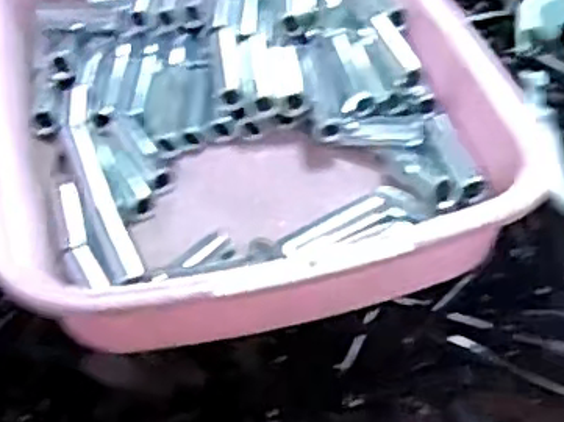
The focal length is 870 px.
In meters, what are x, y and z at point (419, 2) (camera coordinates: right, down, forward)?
(0.074, -0.112, 0.473)

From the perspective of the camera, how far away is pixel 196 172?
1.489 feet

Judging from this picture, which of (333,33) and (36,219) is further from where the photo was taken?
(333,33)

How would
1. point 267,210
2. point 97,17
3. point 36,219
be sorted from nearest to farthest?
point 36,219 < point 267,210 < point 97,17

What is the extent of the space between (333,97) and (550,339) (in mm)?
187

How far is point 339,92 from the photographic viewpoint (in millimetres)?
451

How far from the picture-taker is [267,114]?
454 mm

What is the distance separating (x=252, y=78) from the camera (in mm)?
460

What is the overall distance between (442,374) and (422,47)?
0.181 m

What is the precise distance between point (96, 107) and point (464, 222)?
0.745 ft

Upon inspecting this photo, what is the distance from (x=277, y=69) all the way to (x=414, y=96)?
73 mm

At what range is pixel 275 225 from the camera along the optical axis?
16.68 inches

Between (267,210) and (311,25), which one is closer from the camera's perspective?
(267,210)

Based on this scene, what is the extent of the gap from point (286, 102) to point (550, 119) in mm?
150

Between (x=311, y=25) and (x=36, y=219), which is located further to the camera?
(x=311, y=25)

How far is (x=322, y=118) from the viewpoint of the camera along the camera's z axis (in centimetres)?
43.7

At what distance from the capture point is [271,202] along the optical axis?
437mm

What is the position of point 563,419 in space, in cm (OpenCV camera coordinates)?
(15.4, 11.4, 47.6)

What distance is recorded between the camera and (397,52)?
45.3 cm

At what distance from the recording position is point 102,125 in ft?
1.507

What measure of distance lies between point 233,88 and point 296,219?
0.265 ft

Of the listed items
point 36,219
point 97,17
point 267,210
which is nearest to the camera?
point 36,219

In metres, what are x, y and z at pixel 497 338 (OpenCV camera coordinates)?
(0.123, 0.073, 0.496)
